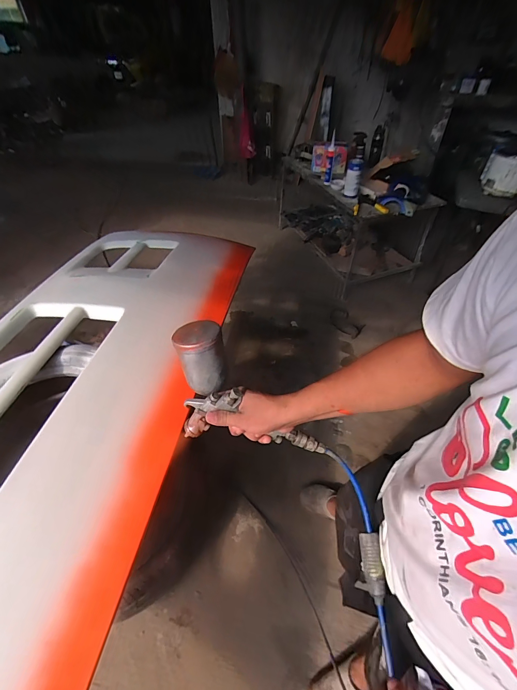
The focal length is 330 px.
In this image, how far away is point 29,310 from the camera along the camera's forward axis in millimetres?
1053

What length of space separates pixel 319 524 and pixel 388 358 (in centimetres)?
102.0

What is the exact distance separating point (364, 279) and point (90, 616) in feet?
6.740

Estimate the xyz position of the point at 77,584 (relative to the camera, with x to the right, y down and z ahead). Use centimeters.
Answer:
(-31.5, 41.8, 57.9)

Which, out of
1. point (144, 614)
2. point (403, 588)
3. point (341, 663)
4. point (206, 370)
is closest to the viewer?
point (403, 588)

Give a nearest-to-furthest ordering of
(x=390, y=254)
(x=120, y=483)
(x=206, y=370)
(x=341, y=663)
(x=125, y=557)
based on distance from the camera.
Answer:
(x=206, y=370) < (x=125, y=557) < (x=120, y=483) < (x=341, y=663) < (x=390, y=254)

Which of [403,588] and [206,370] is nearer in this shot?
[403,588]

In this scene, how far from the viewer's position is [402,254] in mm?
2397

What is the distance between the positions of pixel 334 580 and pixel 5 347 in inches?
51.80

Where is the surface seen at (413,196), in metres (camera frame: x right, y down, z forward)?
(0.903, -0.863, 1.933)

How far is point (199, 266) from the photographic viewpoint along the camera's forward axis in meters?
1.249

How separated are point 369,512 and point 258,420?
0.785ft

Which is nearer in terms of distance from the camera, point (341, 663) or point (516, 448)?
point (516, 448)

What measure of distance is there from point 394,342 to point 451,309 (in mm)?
122

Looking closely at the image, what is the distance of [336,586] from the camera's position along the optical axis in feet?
3.680

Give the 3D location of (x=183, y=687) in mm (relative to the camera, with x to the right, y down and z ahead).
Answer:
(-220, 999, 969)

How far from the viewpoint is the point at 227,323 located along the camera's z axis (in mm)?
2106

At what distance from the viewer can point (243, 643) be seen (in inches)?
41.07

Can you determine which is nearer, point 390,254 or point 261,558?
point 261,558

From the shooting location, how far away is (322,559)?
1.168 meters

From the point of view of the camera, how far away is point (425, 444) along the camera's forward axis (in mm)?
515

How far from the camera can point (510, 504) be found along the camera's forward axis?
243 mm

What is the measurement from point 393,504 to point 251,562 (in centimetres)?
95.8
